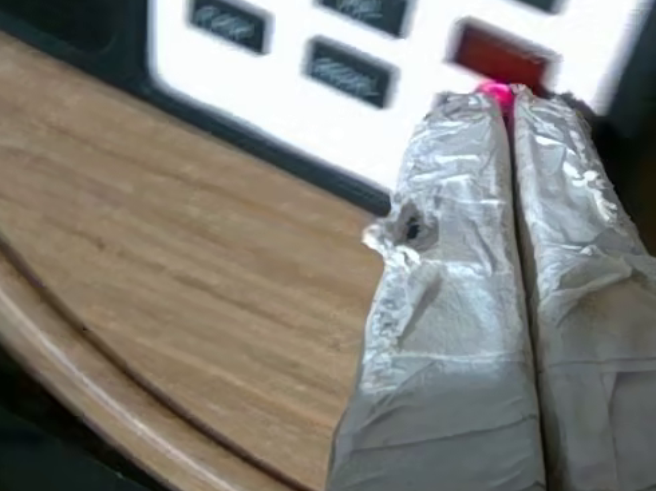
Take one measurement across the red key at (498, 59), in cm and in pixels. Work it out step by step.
Actual size ≈ 1.3 cm
Opposite edges: (458, 39), (545, 83)
Size in pixels = √((545 − 458)² + (83 − 39)²) = 97 px
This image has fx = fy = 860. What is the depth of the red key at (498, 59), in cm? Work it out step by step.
Distance from the camera = focal length × actual size / size in pixels = 860 × 1.3 / 97 = 11.5 cm
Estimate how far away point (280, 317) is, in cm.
18.9
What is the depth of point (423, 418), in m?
0.074
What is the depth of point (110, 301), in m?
0.207
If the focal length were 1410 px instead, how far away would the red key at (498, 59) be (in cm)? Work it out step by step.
Distance from the camera = focal length × actual size / size in pixels = 1410 × 1.3 / 97 = 18.9 cm
